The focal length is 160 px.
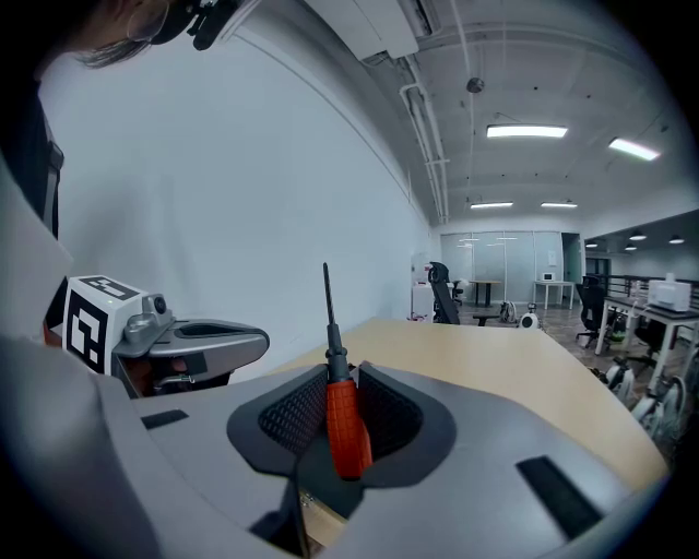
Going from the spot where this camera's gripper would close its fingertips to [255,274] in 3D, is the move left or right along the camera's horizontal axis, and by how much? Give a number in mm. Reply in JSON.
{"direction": "left", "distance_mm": 287}

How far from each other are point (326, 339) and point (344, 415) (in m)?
0.689

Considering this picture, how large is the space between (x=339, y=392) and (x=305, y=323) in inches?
23.24

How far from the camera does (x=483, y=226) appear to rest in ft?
12.232

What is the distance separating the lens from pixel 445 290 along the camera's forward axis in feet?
4.140

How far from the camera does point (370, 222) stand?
3.819 ft

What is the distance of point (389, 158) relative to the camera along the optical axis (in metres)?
1.566

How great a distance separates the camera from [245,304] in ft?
1.488

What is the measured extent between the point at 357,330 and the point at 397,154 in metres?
2.367

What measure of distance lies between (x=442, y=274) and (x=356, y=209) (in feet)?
2.763

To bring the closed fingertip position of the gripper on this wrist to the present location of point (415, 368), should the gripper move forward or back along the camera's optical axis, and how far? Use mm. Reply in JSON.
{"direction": "forward", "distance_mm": 364}

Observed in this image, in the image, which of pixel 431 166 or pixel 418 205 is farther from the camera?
pixel 418 205

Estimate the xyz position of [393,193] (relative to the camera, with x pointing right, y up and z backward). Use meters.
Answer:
(0.498, 0.965, -1.630)

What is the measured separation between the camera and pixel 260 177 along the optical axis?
47.0 cm

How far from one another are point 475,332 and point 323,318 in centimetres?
75.3

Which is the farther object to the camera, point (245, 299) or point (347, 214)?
point (347, 214)

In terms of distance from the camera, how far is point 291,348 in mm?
583

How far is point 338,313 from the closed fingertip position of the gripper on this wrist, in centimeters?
73.0

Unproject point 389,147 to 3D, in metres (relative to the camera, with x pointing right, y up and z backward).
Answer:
(0.503, 1.636, -1.644)

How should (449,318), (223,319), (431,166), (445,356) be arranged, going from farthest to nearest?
1. (431,166)
2. (449,318)
3. (445,356)
4. (223,319)

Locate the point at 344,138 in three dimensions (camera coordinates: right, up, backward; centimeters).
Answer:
(-2.1, 93.5, -86.5)

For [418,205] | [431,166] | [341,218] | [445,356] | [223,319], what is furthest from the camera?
[418,205]

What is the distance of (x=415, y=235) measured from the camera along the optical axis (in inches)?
99.44

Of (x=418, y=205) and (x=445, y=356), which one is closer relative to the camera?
(x=445, y=356)

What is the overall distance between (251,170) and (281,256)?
313 millimetres

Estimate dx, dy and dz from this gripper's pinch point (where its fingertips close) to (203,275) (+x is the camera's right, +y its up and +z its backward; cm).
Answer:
(-37.3, 7.2, -24.7)

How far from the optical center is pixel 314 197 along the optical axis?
2.252ft
